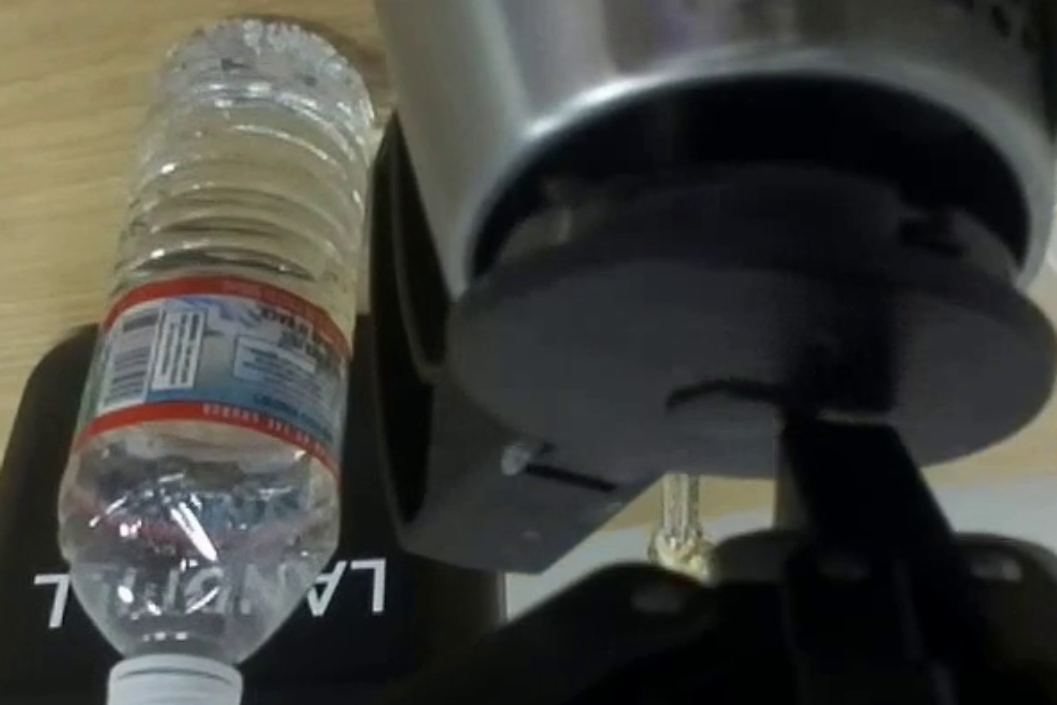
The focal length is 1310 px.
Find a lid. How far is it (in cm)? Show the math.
Location: (174, 691)
Edge pixels: (106, 700), (240, 700)
Size in pixels = 240 - 106 = 134 px
Real size ≈ 2.9 cm
Distance = focal length · real size / size in pixels = 1310 · 2.9 / 134 = 28.4 cm
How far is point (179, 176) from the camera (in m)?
0.349
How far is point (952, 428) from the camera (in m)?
0.171
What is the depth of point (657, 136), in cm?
15.5
